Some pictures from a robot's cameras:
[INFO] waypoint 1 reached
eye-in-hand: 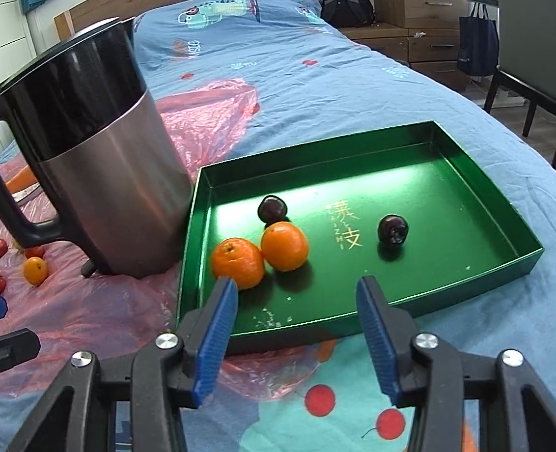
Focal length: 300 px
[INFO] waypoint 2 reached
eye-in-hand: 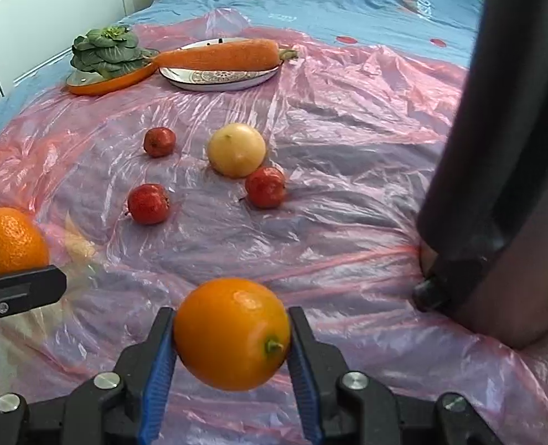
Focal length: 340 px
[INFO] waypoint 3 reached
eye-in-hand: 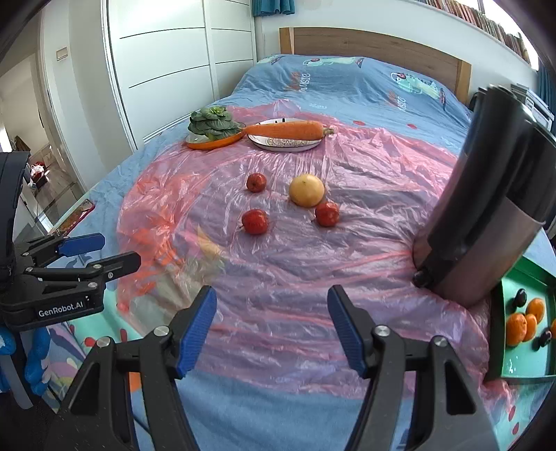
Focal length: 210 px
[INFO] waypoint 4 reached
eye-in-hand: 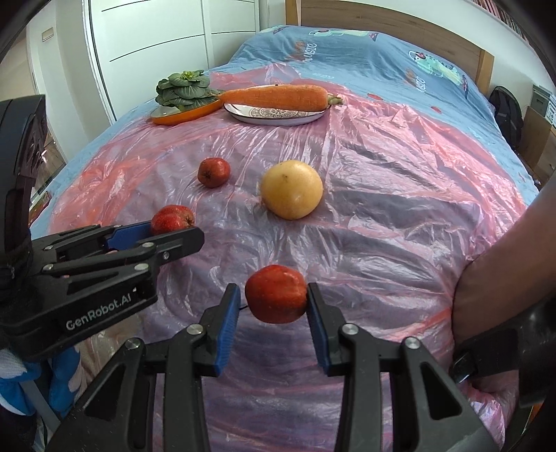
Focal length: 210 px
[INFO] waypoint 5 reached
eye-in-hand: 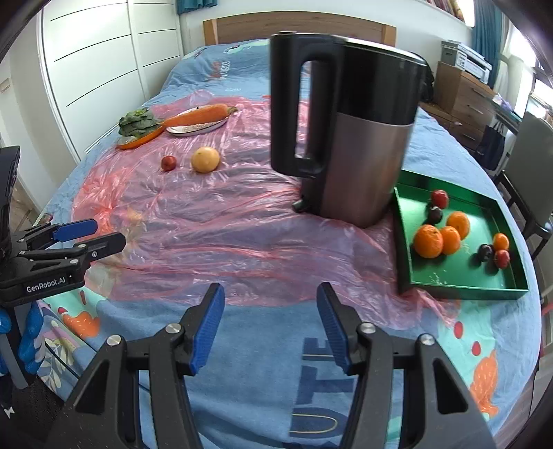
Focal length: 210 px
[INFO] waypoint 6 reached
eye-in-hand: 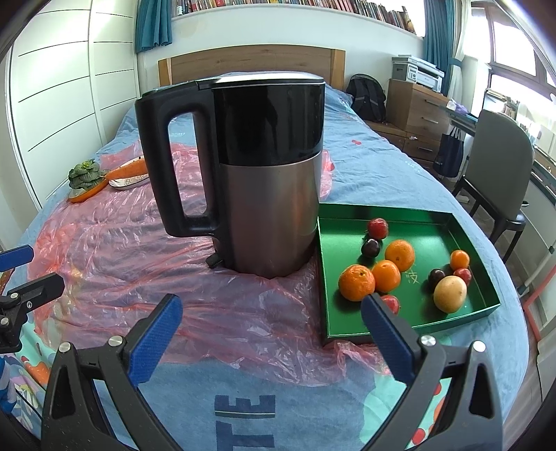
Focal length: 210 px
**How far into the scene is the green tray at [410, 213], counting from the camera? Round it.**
around 33 centimetres

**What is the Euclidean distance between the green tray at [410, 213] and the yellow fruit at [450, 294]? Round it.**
around 18 centimetres

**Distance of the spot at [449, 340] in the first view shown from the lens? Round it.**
around 18 centimetres

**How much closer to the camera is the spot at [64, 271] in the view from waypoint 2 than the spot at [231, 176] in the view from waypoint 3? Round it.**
14 centimetres

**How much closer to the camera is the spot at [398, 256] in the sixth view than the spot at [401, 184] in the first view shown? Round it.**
6 centimetres

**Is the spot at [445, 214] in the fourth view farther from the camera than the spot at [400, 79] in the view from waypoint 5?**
yes

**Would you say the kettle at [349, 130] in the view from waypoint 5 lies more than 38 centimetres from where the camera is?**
no

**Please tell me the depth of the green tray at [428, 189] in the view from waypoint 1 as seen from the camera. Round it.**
around 29 centimetres

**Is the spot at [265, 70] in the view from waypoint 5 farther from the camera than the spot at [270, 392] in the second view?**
yes

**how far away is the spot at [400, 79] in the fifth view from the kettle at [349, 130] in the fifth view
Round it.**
around 8 centimetres

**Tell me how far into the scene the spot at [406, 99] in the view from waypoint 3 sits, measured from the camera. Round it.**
around 80 centimetres

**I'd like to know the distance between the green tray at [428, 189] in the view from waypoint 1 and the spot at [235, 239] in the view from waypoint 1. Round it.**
around 21 centimetres

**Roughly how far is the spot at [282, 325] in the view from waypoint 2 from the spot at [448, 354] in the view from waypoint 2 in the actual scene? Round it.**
around 14 centimetres

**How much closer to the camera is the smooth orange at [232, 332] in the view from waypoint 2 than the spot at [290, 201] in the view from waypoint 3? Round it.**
23 centimetres

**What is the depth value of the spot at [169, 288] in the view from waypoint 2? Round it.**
around 23 centimetres

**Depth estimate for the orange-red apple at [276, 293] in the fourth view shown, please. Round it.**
around 10 centimetres

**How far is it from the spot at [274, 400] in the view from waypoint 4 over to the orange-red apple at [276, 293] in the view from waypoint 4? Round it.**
around 7 centimetres

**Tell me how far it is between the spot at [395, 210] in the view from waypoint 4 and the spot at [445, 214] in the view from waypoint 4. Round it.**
around 6 centimetres

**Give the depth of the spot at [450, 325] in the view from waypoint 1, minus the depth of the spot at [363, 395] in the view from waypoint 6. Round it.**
4 centimetres

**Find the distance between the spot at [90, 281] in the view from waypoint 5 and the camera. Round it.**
around 24 centimetres

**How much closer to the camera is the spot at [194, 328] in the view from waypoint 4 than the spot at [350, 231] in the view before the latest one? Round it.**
18 centimetres

